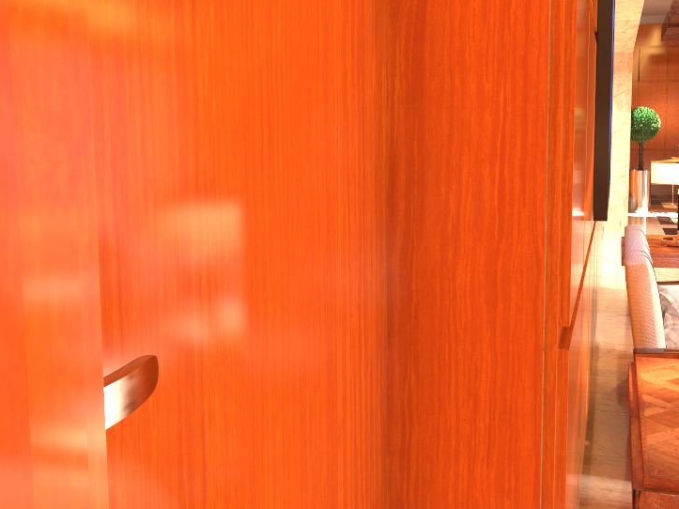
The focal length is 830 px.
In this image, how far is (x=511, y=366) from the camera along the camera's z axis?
1.70 metres

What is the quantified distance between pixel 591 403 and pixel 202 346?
13.2 ft

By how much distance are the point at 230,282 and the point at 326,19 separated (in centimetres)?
52

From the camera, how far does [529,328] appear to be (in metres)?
1.67

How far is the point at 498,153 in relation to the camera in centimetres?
164

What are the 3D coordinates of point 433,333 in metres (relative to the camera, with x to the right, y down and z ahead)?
(0.20, 0.17, 1.74)

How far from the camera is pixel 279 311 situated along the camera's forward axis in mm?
1193

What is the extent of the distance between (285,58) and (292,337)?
0.41 m

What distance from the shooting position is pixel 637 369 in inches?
123

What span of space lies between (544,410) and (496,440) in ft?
0.38

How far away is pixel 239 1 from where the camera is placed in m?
1.03

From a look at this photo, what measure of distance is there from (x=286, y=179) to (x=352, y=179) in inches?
12.5

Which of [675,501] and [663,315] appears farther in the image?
[663,315]

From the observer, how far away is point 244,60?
1.05 meters

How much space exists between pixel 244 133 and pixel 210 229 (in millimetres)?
150

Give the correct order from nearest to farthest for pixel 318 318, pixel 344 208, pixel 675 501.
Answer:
pixel 318 318, pixel 344 208, pixel 675 501

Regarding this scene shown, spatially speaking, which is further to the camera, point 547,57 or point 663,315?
point 663,315

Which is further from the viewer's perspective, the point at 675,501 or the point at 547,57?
the point at 675,501

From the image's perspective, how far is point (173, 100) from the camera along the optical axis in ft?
2.91

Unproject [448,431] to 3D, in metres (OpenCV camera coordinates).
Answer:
(0.23, 0.37, 1.76)

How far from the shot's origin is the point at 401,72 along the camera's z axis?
66.2 inches

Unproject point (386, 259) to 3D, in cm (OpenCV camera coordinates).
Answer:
(10, 1, 174)

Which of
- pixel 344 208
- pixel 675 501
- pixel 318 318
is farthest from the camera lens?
pixel 675 501
